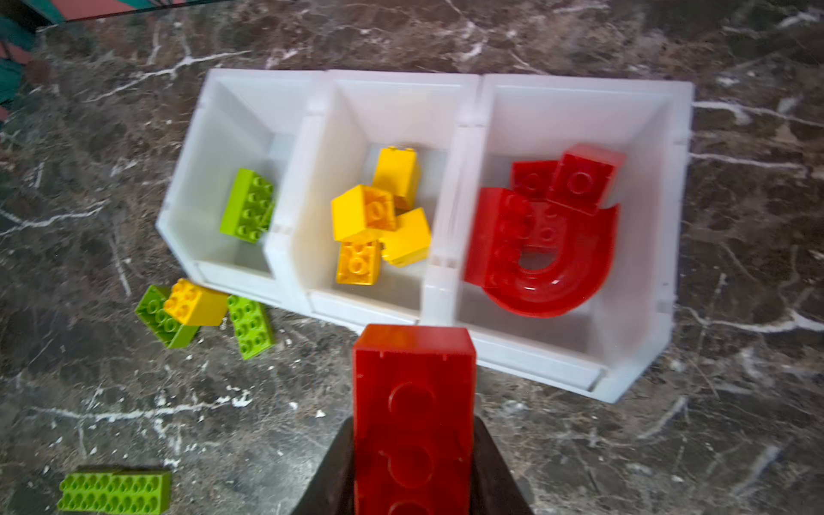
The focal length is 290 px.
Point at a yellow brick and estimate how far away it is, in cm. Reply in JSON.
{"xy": [195, 304], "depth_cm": 26.7}
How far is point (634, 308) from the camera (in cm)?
16.2
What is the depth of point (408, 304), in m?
0.255
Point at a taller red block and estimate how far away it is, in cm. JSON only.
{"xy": [413, 362], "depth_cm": 6.7}
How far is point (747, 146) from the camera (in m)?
0.220
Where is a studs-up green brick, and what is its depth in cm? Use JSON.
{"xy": [247, 215], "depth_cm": 28.1}
